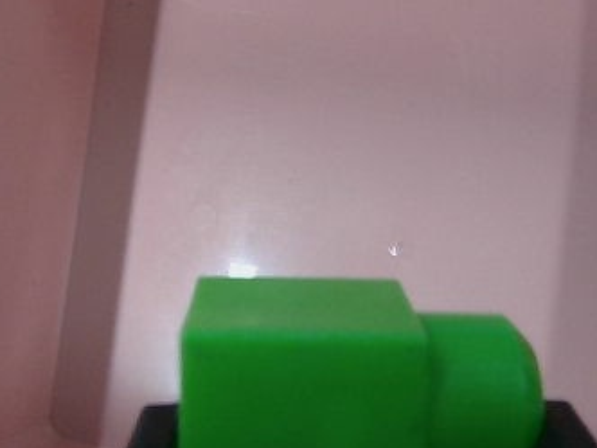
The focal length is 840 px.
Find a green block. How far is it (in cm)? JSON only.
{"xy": [306, 373], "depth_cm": 13.0}
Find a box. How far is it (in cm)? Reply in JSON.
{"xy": [549, 96], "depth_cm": 33.2}
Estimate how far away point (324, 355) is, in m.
0.130
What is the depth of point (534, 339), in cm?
32.9
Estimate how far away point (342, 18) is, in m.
0.356
